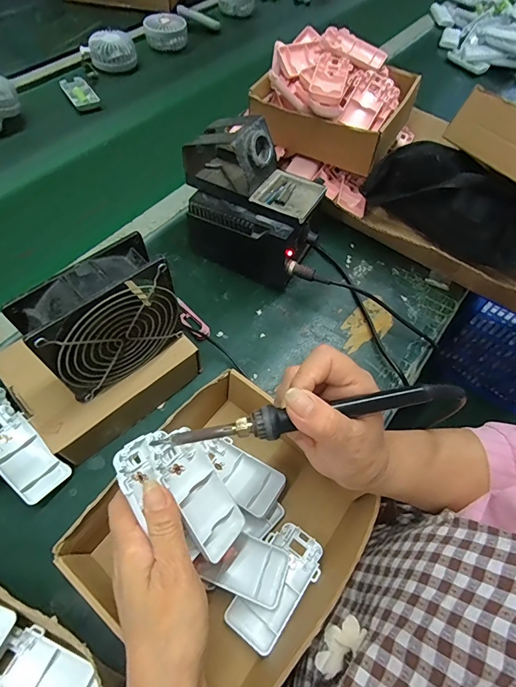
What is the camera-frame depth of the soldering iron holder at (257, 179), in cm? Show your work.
Opposite edges: (184, 144), (324, 197)
Physical size across the view ≈ 17.6 cm
Size in pixels = √((324 - 184)² + (197 - 144)²) = 150 px
Focal length ≈ 390 px
Depth = focal length · physical size / size in pixels = 390 · 17.6 / 150 = 45.8 cm
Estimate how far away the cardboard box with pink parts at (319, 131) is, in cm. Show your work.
Opposite edges: (248, 106), (413, 106)
Physical size across the view ≈ 25.5 cm
Size in pixels = 413 - 248 = 165 px
Depth = focal length · physical size / size in pixels = 390 · 25.5 / 165 = 60.3 cm
